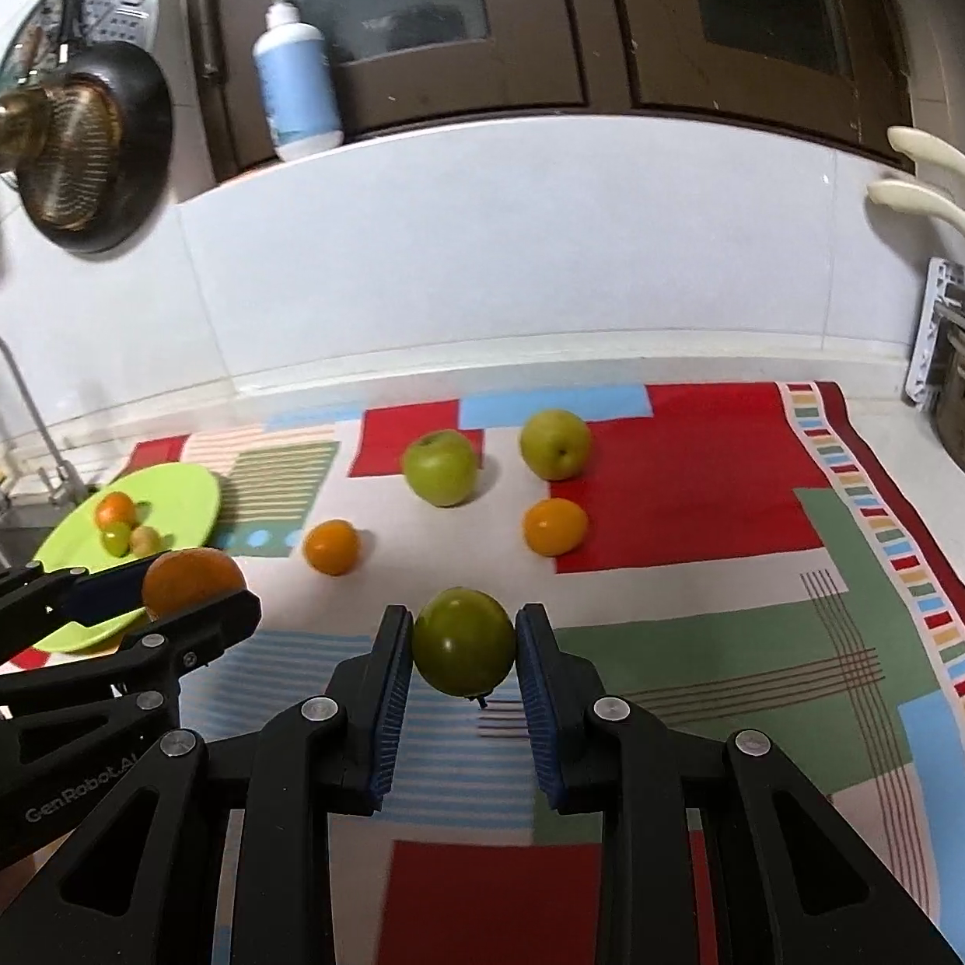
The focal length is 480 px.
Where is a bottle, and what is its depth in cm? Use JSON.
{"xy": [302, 106], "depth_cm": 28.2}
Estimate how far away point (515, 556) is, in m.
0.277
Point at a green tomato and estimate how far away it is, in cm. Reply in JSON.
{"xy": [463, 633], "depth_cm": 11.1}
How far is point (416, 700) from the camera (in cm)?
21.1
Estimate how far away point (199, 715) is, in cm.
20.9
